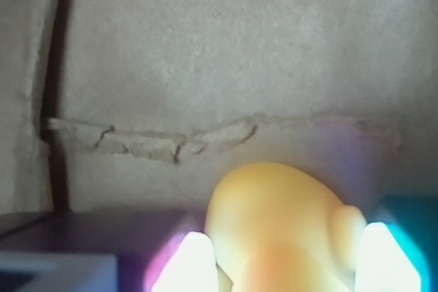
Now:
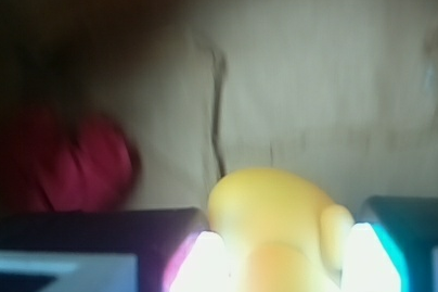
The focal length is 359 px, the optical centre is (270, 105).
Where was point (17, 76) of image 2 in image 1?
out of view
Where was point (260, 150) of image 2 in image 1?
[161, 151]
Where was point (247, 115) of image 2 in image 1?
[136, 71]
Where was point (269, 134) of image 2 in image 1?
[182, 116]
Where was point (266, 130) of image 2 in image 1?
[175, 108]
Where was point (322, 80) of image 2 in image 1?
[312, 2]
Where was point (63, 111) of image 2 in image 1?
out of view
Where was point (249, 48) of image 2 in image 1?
out of view
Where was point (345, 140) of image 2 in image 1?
[353, 144]
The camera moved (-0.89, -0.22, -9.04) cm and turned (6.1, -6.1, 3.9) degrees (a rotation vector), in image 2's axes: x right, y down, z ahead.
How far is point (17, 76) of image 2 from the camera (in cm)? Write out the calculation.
Match in image 1: out of view, so can't triangulate
Estimated depth ≈ 17.4 cm
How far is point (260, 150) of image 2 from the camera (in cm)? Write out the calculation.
Match in image 1: (161, 151)
Lens distortion: small
Without the rotation = (161, 151) rotated by (-6.1, 6.1, -3.9) degrees = (204, 195)
Parallax in x = 204 - 260 = -56 px
Pixels from centre = 204 - 270 = -66 px
Depth = (focal length * move right - pixels from centre * move ahead) / parallax = (359 * (-0.89) - (-66) * (-9.04)) / (-56) = (-319.51 - 596.64) / (-56) = -916.15 / (-56) = 16.4 cm
